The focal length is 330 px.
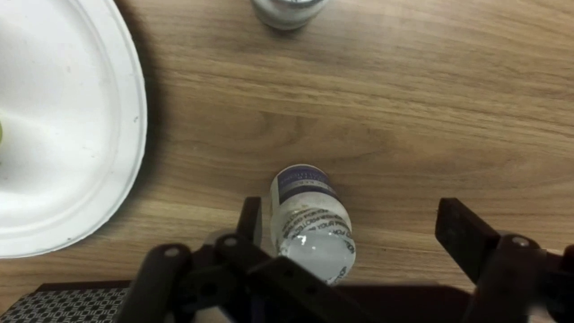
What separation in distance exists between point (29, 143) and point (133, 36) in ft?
0.333

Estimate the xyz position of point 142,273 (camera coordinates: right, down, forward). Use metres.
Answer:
(-0.043, 0.033, 0.097)

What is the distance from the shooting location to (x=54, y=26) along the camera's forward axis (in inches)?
7.81

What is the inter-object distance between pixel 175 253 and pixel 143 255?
169 millimetres

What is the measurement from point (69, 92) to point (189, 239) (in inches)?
5.02

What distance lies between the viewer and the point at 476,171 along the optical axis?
24.7cm

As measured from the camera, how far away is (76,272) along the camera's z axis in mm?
252

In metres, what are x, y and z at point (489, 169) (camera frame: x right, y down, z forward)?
(0.151, 0.005, 0.247)

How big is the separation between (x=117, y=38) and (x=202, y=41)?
4.8 centimetres

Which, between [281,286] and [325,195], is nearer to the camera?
[281,286]

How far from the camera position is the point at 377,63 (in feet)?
0.720

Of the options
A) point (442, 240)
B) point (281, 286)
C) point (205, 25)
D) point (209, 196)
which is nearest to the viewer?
point (281, 286)

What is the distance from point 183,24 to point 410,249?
0.234 metres

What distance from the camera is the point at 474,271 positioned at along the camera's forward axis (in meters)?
0.130

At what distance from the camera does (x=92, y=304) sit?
8.89 inches

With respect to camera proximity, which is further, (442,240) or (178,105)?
(178,105)

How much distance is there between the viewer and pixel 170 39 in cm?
20.7

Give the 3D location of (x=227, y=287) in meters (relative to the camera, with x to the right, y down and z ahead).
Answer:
(-0.021, 0.043, 0.115)

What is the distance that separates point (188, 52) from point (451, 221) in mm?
179

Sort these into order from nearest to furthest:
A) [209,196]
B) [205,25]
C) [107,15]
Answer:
[107,15] < [205,25] < [209,196]

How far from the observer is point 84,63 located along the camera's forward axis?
0.205 m

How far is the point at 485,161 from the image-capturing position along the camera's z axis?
0.245 metres

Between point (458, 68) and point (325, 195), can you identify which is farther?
point (458, 68)
